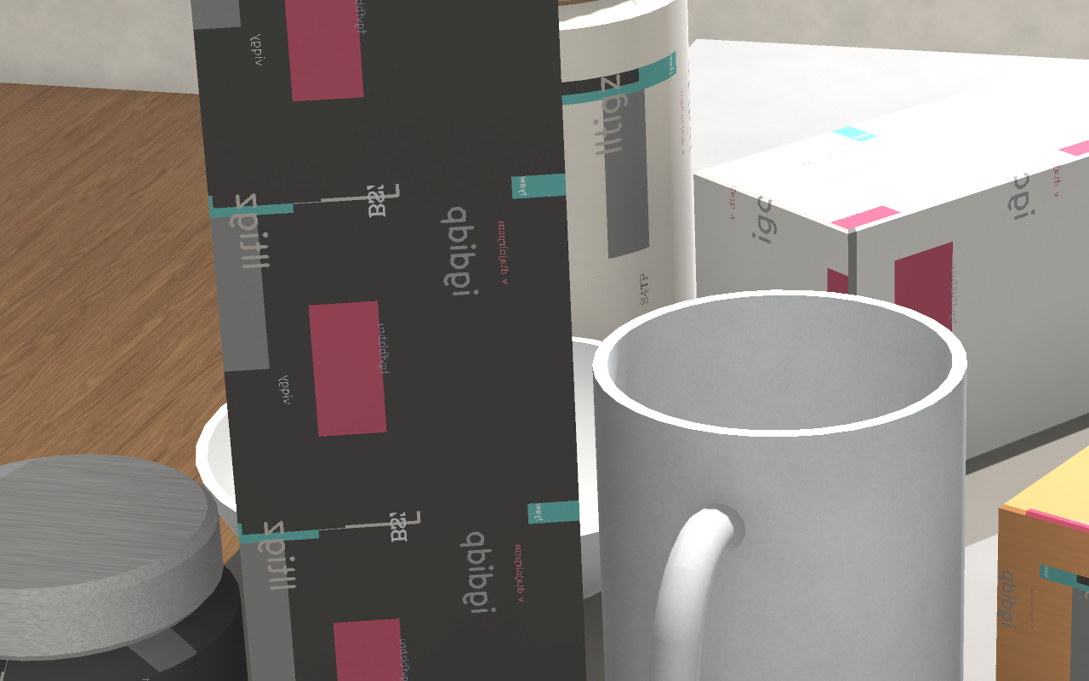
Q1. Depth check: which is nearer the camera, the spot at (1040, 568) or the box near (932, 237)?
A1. spot at (1040, 568)

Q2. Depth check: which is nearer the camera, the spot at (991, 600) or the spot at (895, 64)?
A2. spot at (991, 600)

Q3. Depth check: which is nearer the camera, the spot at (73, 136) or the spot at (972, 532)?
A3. spot at (972, 532)

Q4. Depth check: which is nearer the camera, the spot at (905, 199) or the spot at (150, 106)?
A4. spot at (905, 199)

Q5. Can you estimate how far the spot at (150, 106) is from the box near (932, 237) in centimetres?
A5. 300.8

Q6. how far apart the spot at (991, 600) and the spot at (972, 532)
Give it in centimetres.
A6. 3.9

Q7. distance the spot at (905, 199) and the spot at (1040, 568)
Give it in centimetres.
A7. 17.8

